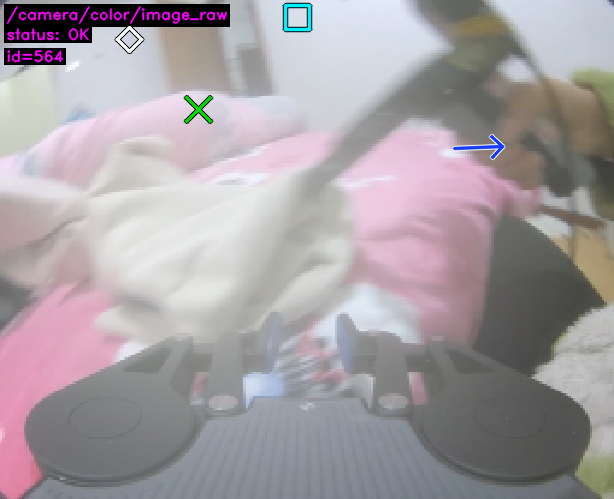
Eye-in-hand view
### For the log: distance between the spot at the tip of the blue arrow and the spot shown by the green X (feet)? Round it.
3 ft

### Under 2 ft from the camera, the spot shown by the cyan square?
nope

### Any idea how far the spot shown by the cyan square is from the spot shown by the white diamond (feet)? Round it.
5 ft

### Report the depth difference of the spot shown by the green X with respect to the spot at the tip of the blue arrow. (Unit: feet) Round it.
2 ft

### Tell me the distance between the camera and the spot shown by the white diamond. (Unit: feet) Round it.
5 ft

